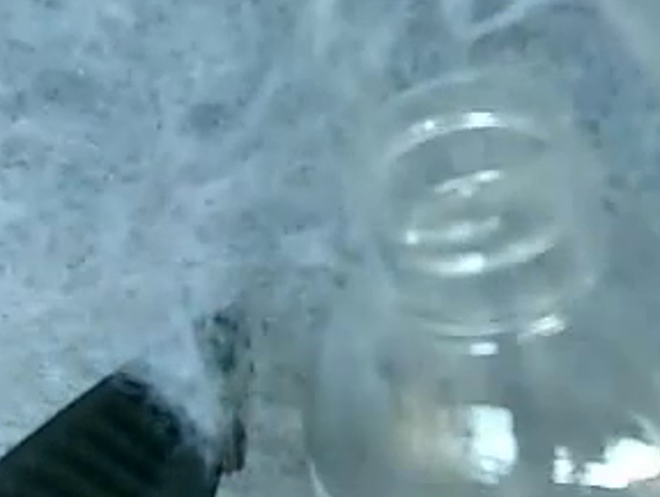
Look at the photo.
Q: what is distance of the surface at <286, 60> to the camera
A: ~0.10 m
Q: Q: distance between the surface at <461, 332> and the surface at <129, 21>?
A: ~0.05 m
Q: Find the distance between the surface at <461, 332> and the camera.
A: ~0.11 m
Q: At what distance from the camera does the surface at <364, 314> appear?
A: ~0.12 m
